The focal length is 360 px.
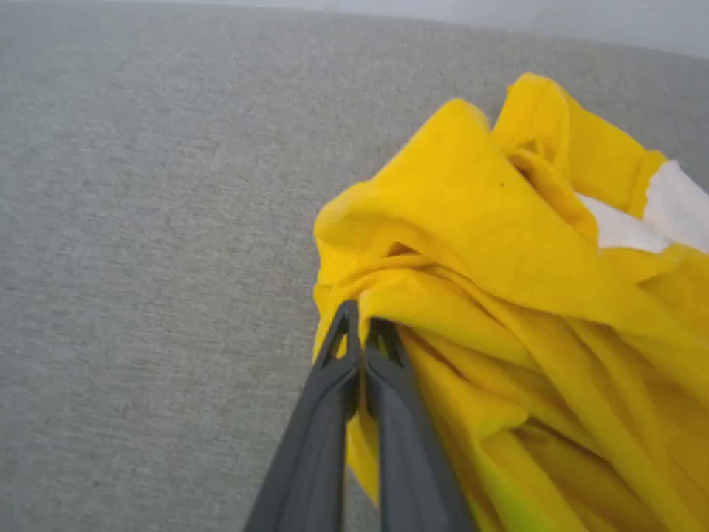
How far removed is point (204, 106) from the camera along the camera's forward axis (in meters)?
0.22

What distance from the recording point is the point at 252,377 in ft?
0.48

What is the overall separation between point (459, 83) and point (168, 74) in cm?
19.0

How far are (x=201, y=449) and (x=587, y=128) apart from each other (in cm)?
22.9

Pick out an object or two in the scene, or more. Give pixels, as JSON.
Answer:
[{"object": "soft cloth garment", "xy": [483, 221]}]

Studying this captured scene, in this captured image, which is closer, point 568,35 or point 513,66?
point 513,66

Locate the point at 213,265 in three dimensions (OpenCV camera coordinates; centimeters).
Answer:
(-6.4, 0.0, 16.7)

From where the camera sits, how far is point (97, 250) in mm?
169

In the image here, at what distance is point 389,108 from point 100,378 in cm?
20.2

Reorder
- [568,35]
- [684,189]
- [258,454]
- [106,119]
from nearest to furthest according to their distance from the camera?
1. [258,454]
2. [684,189]
3. [106,119]
4. [568,35]

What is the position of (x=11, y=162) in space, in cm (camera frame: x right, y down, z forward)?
(-18.7, -5.7, 19.5)

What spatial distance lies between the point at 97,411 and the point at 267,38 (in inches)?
10.11

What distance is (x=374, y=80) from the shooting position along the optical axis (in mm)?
236

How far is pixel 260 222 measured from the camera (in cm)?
17.8

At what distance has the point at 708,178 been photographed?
0.21 metres

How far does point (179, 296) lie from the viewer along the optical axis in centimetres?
16.0

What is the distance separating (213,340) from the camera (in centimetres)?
15.2

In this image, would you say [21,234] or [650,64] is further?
[650,64]
